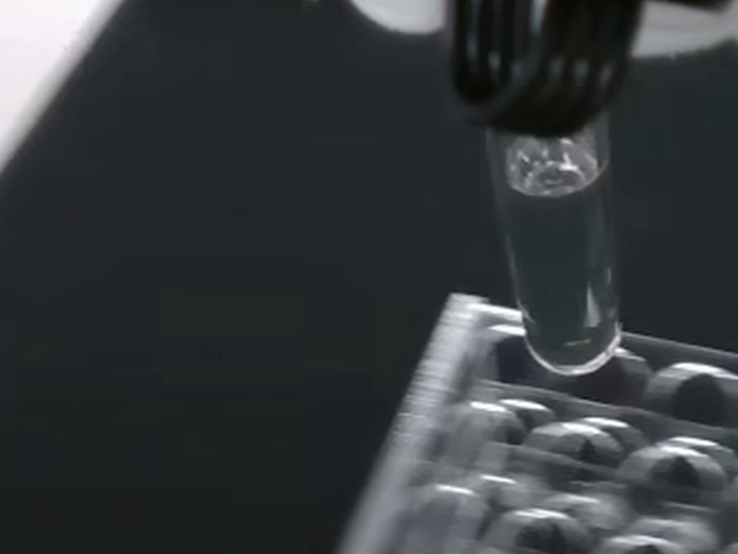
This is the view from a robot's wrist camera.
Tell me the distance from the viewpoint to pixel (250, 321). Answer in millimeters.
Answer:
About 458 mm
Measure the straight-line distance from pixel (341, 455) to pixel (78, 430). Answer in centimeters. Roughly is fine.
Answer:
About 9 cm
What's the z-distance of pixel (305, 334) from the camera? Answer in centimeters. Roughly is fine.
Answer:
About 45 cm
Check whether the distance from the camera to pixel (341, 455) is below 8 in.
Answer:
No
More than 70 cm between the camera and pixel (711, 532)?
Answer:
No
